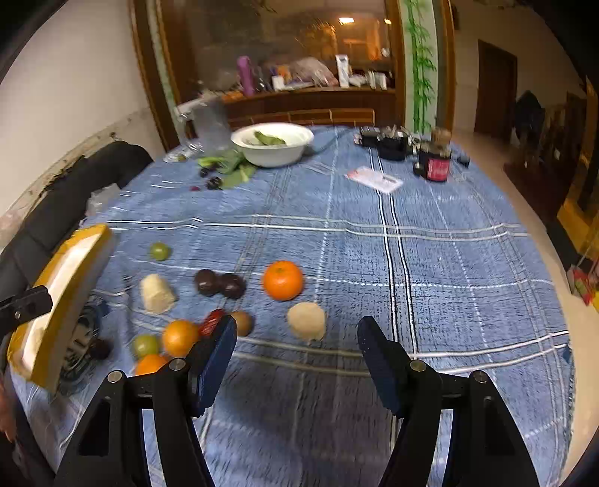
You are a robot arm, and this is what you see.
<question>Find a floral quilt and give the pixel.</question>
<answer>This photo doesn't show any floral quilt.</answer>
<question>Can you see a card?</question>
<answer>yep</answer>
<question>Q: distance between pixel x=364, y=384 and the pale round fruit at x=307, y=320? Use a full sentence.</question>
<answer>Taking depth into account, pixel x=364, y=384 and the pale round fruit at x=307, y=320 are 6.5 centimetres apart.</answer>
